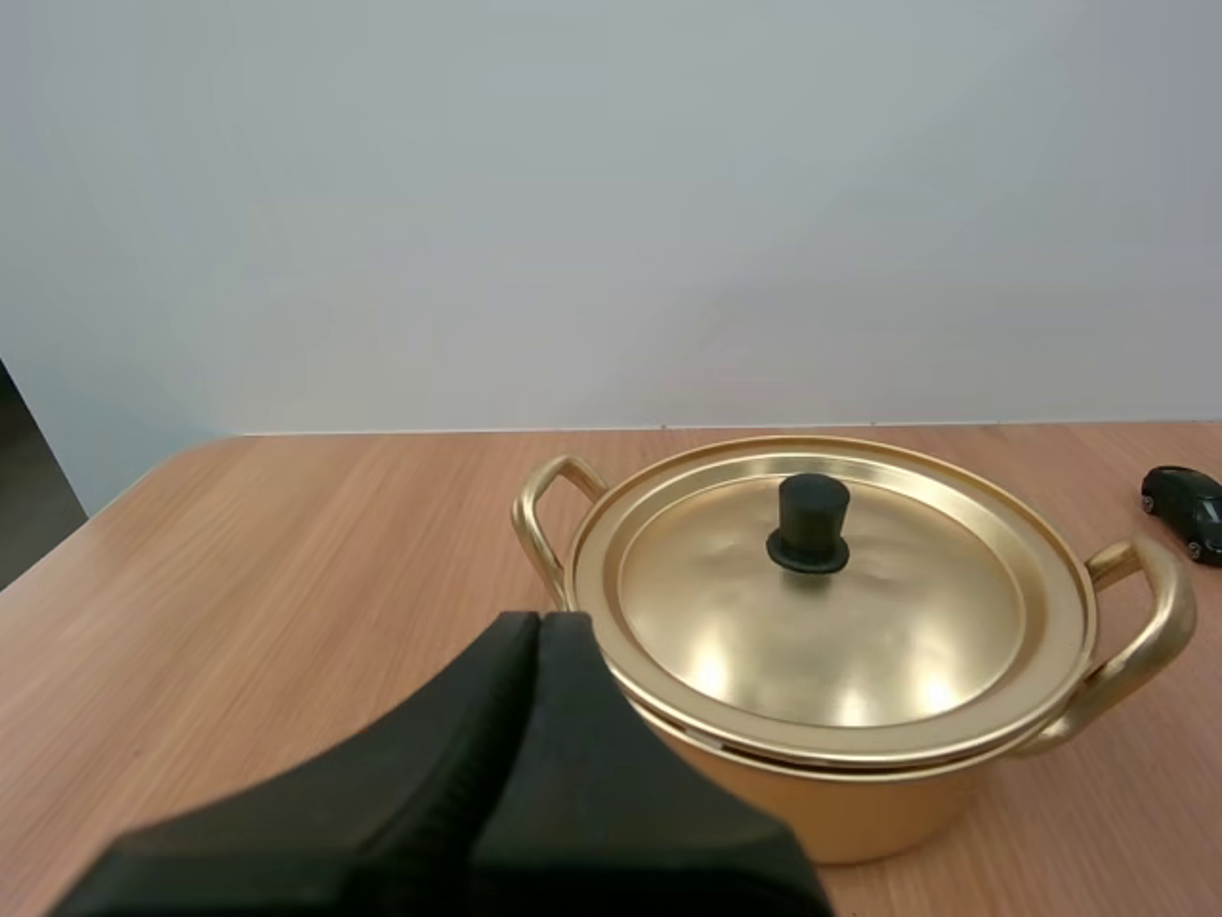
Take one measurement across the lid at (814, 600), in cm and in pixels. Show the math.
True span: about 15.9 cm
Endpoints: (567, 574), (1095, 630)
Span in the image = sqrt((1095 - 567)^2 + (630 - 574)^2) = 531 px
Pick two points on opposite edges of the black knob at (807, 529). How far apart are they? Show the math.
True span: about 3.1 cm
Endpoints: (807, 474), (807, 572)
Span in the image = 572 - 474 = 98 px
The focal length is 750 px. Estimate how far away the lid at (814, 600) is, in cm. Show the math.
Depth = focal length * true span / span in the image = 750 * 15.9 / 531 = 22.5 cm
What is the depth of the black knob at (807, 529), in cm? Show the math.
Depth = focal length * true span / span in the image = 750 * 3.1 / 98 = 23.7 cm
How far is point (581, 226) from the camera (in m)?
0.432
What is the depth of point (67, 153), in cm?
42.6
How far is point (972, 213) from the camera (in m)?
0.416
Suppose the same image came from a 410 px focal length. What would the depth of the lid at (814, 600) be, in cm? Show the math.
Depth = focal length * true span / span in the image = 410 * 15.9 / 531 = 12.3 cm
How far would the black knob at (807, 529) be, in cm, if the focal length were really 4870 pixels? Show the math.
Depth = focal length * true span / span in the image = 4870 * 3.1 / 98 = 154.1 cm
